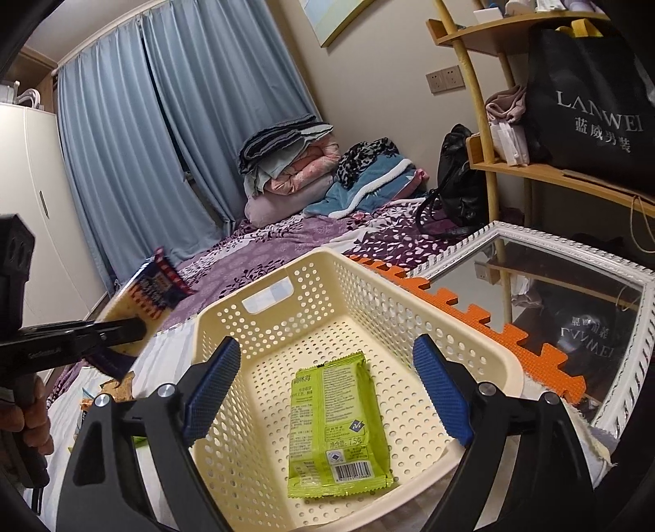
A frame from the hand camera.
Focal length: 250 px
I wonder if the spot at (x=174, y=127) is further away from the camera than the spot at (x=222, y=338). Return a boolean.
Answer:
True
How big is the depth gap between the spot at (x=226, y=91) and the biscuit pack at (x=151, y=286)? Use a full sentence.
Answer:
Seen from the camera, the spot at (x=226, y=91) lies further off than the biscuit pack at (x=151, y=286) by about 1143 mm.
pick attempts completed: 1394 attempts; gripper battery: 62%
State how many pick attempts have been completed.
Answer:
1394 attempts
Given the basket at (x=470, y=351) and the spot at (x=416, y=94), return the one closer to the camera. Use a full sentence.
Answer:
From the camera's viewpoint, the closer of the basket at (x=470, y=351) and the spot at (x=416, y=94) is the basket at (x=470, y=351).
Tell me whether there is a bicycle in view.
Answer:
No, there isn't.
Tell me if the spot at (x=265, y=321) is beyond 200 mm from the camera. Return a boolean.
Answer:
True
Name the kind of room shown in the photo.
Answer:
It looks like a bedroom, with a bed and a wardrobe.
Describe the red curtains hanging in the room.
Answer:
The curtains are blue, not red.
